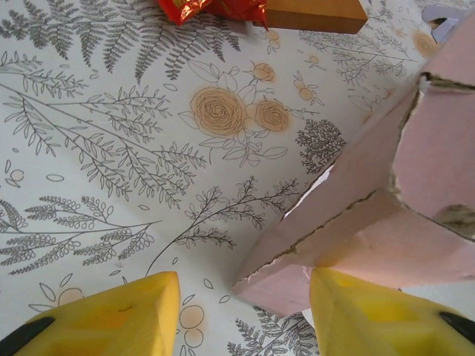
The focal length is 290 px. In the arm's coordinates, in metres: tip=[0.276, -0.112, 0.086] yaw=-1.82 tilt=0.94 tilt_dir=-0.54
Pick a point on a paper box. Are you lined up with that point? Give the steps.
Paper box: pixel (388, 220)
Spot straight below the gripper: (197, 295)
Offset right in the picture ≈ 0.021 m
Offset up in the picture ≈ 0.011 m
Picture right, in the arm's axes = (cos(yaw), sin(yaw)) = (cos(-1.82), sin(-1.82)) = (-0.247, -0.969)
Picture up, in the arm's axes = (-sin(yaw), cos(yaw)) = (0.969, -0.247)
Move = offset right * picture right + offset up * picture up = 0.021 * (-0.247, -0.969) + 0.011 * (0.969, -0.247) = (0.005, -0.023) m
Target = tip + move = (0.276, -0.112) + (0.005, -0.023) = (0.281, -0.135) m
Length of the move = sqrt(0.005^2 + (-0.023)^2) = 0.024 m
Lined up (within 0.02 m)? 0.024 >= 0.02, so no
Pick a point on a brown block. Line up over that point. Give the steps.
Brown block: pixel (342, 16)
Spot straight below the gripper: (197, 295)
Offset right in the picture ≈ 0.117 m
Offset up in the picture ≈ 0.238 m
Picture right, in the arm's axes = (cos(yaw), sin(yaw)) = (cos(-1.82), sin(-1.82)) = (-0.247, -0.969)
Picture up, in the arm's axes = (-sin(yaw), cos(yaw)) = (0.969, -0.247)
Move = offset right * picture right + offset up * picture up = 0.117 * (-0.247, -0.969) + 0.238 * (0.969, -0.247) = (0.202, -0.172) m
Target = tip + move = (0.276, -0.112) + (0.202, -0.172) = (0.478, -0.284) m
Length of the move = sqrt(0.202^2 + (-0.172)^2) = 0.265 m
Already lined up (within 0.02 m)? 0.265 >= 0.02, so no
